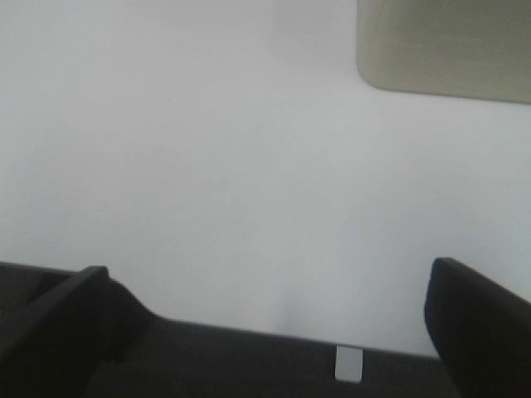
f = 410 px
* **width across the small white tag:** 1.9 cm.
